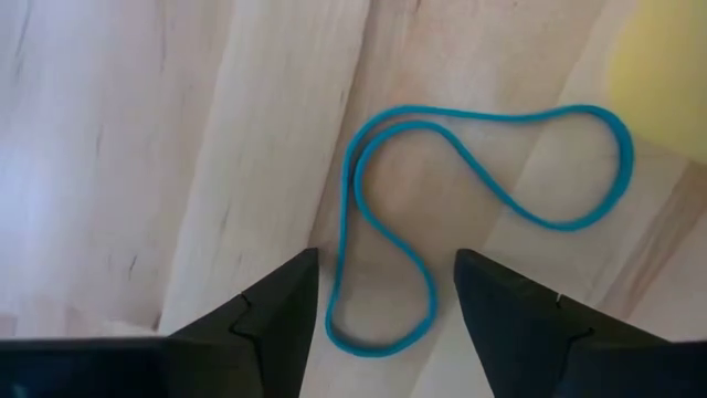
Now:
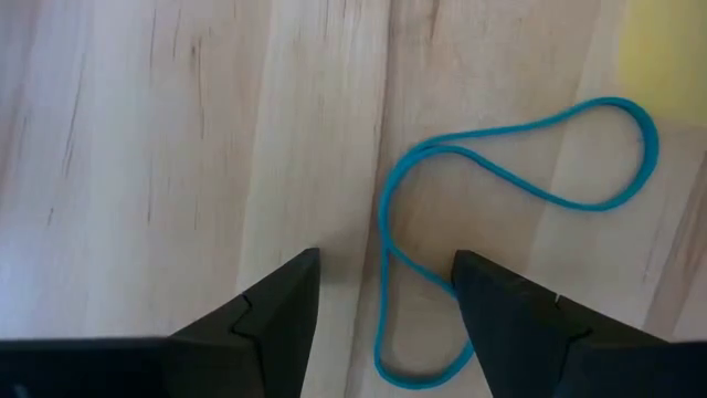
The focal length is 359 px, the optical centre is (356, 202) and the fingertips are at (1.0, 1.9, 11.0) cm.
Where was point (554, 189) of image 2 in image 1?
[517, 193]
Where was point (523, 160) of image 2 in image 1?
[493, 152]
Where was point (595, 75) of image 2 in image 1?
[583, 81]
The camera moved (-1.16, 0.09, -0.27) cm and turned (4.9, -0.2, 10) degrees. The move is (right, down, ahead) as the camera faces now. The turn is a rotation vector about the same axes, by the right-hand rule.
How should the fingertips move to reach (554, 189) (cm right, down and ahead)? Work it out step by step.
Same point in image 1: (517, 193)
Lens distortion: small
Without the rotation = (517, 193) rotated by (-4.9, 0.2, -10) degrees = (517, 196)
Shift in x = 517 − 554 = -37 px
Pixels from centre = 517 − 356 = 161 px
Depth = (focal length × move right − pixels from centre × move ahead) ÷ shift = (359 × (-1.16) − 161 × (-0.27)) ÷ (-37) = (-416.44 − (-43.47)) ÷ (-37) = -372.97 ÷ (-37) = 10.1 cm
Right of the camera = (x − centre x) × depth ÷ focal length = (554 − 356) × 10.1 ÷ 359 = 5.6 cm
Down from the camera = (y − centre y) × depth ÷ focal length = (189 − 202) × 10.1 ÷ 359 = -0.4 cm
From the fingertips = (right, down, depth) − fingertips = (5.6, -0.4, 10.1) − (1.0, 1.9, 11.0) = (4.6, -2.3, -0.9) cm
Would the fingertips close on that exact spot? no
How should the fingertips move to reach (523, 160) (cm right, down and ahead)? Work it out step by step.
Same point in image 1: (493, 152)
Lens distortion: small
Without the rotation = (493, 152) rotated by (-4.9, 0.2, -10) degrees = (485, 160)
Shift in x = 485 − 523 = -38 px
Pixels from centre = 485 − 356 = 129 px
Depth = (focal length × move right − pixels from centre × move ahead) ÷ shift = (359 × (-1.16) − 129 × (-0.27)) ÷ (-38) = (-416.44 − (-34.83)) ÷ (-38) = -381.61 ÷ (-38) = 10.0 cm
Right of the camera = (x − centre x) × depth ÷ focal length = (523 − 356) × 10.0 ÷ 359 = 4.7 cm
Down from the camera = (y − centre y) × depth ÷ focal length = (160 − 202) × 10.0 ÷ 359 = -1.2 cm
From the fingertips = (right, down, depth) − fingertips = (4.7, -1.2, 10.0) − (1.0, 1.9, 11.0) = (3.7, -3.1, -1.0) cm
Would the fingertips close on that exact spot? no
